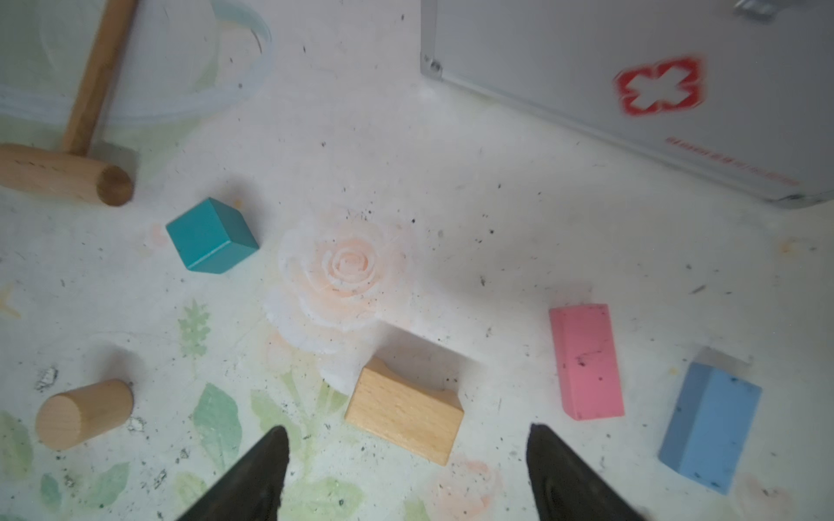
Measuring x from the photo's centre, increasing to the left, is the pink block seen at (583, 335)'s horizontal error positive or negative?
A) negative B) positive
A

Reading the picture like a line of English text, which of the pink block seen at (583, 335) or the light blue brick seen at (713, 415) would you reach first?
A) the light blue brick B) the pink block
B

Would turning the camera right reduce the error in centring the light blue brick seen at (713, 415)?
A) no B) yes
B

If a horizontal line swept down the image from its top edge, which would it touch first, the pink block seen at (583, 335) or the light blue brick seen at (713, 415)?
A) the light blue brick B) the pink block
B

